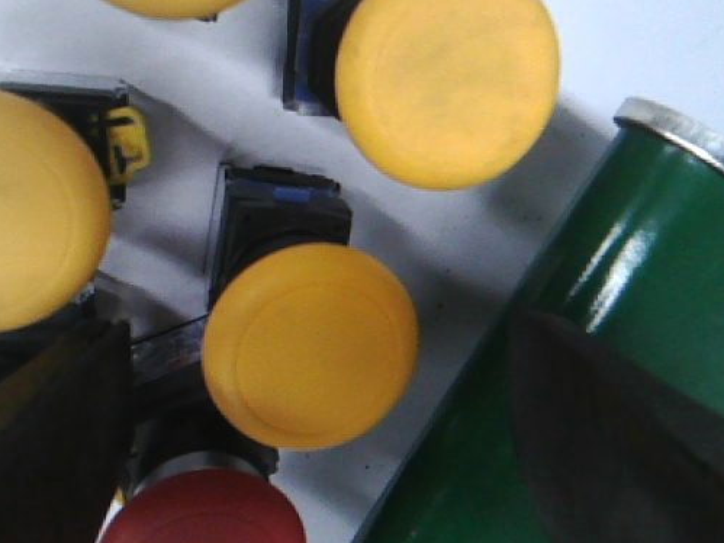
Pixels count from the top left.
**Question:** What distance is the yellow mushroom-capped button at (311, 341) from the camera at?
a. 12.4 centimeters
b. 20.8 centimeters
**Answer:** a

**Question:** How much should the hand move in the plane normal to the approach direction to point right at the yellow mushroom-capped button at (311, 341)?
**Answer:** Left: 0.1 centimeters and up: 0.6 centimeters.

